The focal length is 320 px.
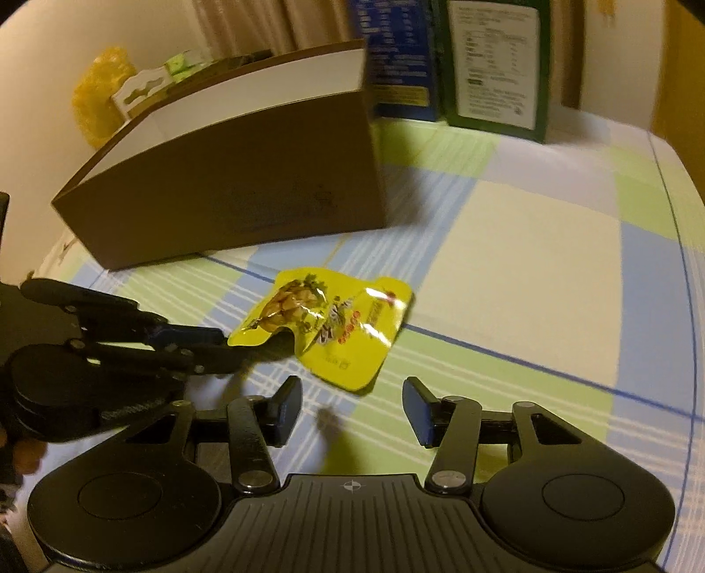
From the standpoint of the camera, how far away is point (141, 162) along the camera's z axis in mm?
199

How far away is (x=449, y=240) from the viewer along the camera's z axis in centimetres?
23.6

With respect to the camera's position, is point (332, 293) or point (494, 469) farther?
point (332, 293)

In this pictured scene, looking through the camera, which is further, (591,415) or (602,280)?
(602,280)

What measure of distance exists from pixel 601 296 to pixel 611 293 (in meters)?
0.01

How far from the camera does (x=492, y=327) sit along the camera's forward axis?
0.19 meters

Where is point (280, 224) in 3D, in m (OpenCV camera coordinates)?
(-0.058, -0.064, 0.257)

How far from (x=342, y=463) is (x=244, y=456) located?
10.8 cm

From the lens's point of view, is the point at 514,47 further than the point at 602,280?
Yes

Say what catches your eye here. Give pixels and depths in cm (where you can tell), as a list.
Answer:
- box (247, 194): 23.1 cm
- green carton (497, 67): 25.4 cm
- yellow bag (101, 96)
- pouch (334, 327): 20.0 cm
- blue carton (396, 62): 31.4 cm

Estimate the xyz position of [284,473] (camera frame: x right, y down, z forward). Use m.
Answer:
(-0.036, 0.092, 0.160)

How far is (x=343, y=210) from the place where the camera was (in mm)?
241

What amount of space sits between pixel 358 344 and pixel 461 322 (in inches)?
2.55

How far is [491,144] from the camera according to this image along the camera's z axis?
1.014 ft

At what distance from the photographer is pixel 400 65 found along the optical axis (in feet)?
1.03

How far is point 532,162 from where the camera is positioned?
279mm

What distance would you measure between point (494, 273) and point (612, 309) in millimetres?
91

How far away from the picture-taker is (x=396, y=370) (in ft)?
0.61
